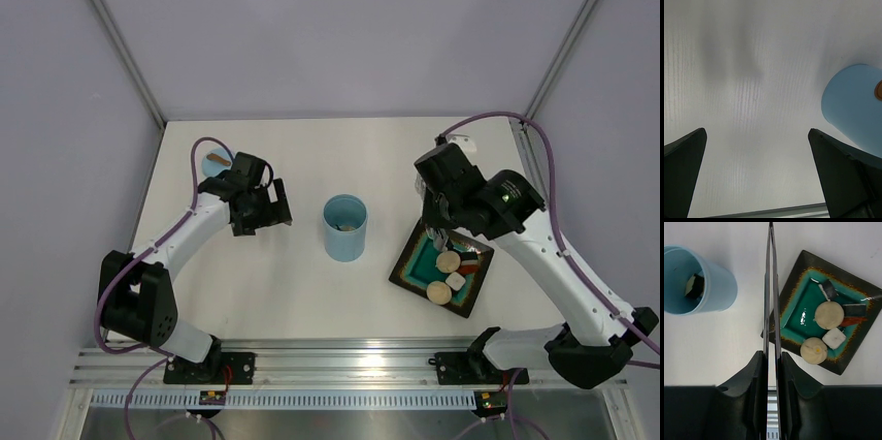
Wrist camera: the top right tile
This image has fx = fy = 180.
forward gripper travel left to the flat blue disc @ [860, 113] = 0.049 m
the flat blue disc @ [860, 113] lateral offset from jaws = 0.118 m right
